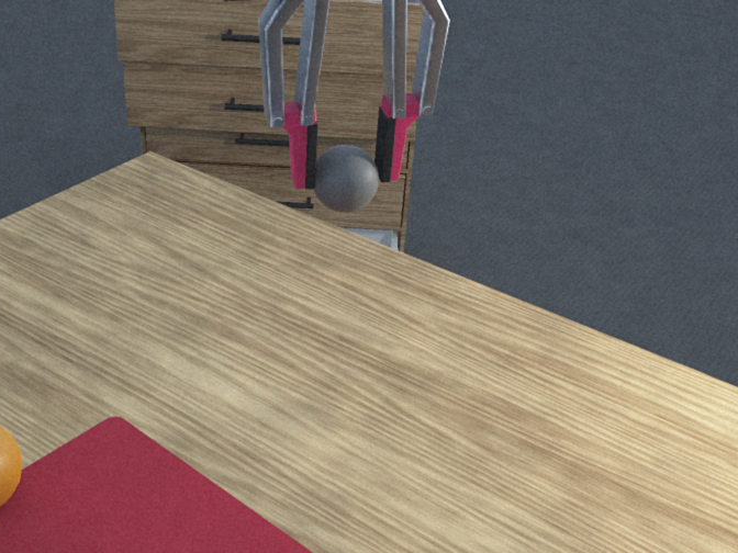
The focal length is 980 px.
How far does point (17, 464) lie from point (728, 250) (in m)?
1.95

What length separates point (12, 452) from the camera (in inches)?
24.15

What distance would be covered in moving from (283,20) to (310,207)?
1447mm

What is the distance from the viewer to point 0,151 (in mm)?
2445

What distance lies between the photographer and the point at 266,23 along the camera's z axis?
452 millimetres

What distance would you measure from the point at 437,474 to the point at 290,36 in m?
1.04

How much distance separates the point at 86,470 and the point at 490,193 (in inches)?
73.03

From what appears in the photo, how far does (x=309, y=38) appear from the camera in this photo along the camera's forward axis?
0.46m

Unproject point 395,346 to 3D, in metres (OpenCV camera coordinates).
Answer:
(0.022, 0.057, 0.809)

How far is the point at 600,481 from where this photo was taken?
27.26 inches

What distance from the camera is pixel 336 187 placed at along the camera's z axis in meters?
0.51

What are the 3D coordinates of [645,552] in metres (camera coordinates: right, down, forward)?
(0.177, 0.178, 0.640)

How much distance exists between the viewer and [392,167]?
1.699ft

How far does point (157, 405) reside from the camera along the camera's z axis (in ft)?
2.38

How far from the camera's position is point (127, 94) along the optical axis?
1.66 m

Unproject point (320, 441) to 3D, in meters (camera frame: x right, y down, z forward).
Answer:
(-0.035, 0.119, 0.706)
